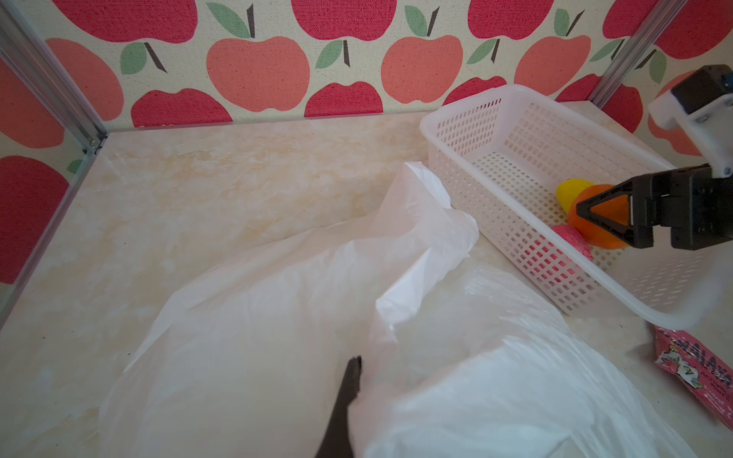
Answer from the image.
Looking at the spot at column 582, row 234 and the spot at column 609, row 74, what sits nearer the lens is the spot at column 582, row 234.
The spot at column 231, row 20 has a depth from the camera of 44.0 centimetres.
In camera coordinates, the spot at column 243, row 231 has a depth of 38.0 centimetres.
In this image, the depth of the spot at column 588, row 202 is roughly 31.7 centimetres.
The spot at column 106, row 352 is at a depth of 27.9 centimetres.
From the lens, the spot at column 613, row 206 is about 31.9 centimetres away.
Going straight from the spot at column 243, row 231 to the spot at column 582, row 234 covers 48.3 centimetres.
